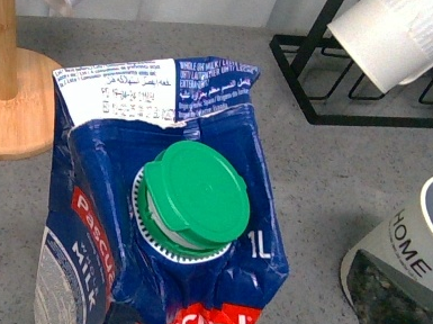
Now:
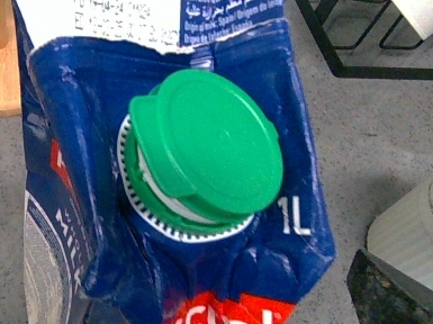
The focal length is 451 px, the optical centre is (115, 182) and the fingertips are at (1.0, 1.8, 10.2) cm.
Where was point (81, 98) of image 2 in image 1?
[109, 161]
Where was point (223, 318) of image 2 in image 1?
[210, 323]
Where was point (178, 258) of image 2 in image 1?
[176, 275]
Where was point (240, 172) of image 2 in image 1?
[219, 213]
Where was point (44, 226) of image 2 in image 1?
[60, 257]
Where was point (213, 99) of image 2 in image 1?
[200, 162]
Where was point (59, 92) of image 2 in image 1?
[92, 157]
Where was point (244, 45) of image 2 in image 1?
[222, 121]
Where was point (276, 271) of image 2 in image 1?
[247, 285]
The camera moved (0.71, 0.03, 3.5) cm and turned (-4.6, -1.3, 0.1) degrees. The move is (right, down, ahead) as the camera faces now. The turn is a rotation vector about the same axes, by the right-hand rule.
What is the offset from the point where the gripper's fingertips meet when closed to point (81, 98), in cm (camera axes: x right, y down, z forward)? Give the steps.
Same point in image 1: (109, 161)
Lens distortion: small
Without the rotation = (109, 161) rotated by (4.6, 1.3, -0.1) degrees = (119, 124)
Disparity in x = 119 - 81 = 38 px
Pixels from centre = 119 - 115 = 4 px
Depth = (focal length * move right - pixels from centre * move ahead) / disparity = (451 * 0.71 - 4 * 3.5) / 38 = (320.21 - 14) / 38 = 306.21 / 38 = 8.1 cm
Right of the camera = (x - centre x) * depth / focal length = (81 - 115) * 8.1 / 451 = -0.6 cm
Down from the camera = (y - centre y) * depth / focal length = (98 - 182) * 8.1 / 451 = -1.5 cm
Offset = (right, down, depth) - fingertips = (-0.6, -1.5, 8.1) - (1.0, 1.8, 10.2) = (-1.6, -3.3, -2.1) cm
Between the fingers? no
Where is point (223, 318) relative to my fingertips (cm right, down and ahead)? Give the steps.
Same point in image 1: (210, 323)
Lens distortion: small
Without the rotation = (210, 323) rotated by (4.6, 1.3, -0.1) degrees = (219, 285)
Disparity in y = 285 - 318 = -33 px
Pixels from centre = 285 - 182 = 103 px
Depth = (focal length * move down - pixels from centre * move ahead) / disparity = (451 * 0.03 - 103 * 3.5) / (-33) = (13.53 - 360.5) / (-33) = -346.97 / (-33) = 10.5 cm
Right of the camera = (x - centre x) * depth / focal length = (223 - 115) * 10.5 / 451 = 2.5 cm
Down from the camera = (y - centre y) * depth / focal length = (318 - 182) * 10.5 / 451 = 3.2 cm
Offset = (right, down, depth) - fingertips = (2.5, 3.2, 10.5) - (1.0, 1.8, 10.2) = (1.5, 1.4, 0.3) cm
Between the fingers? maybe
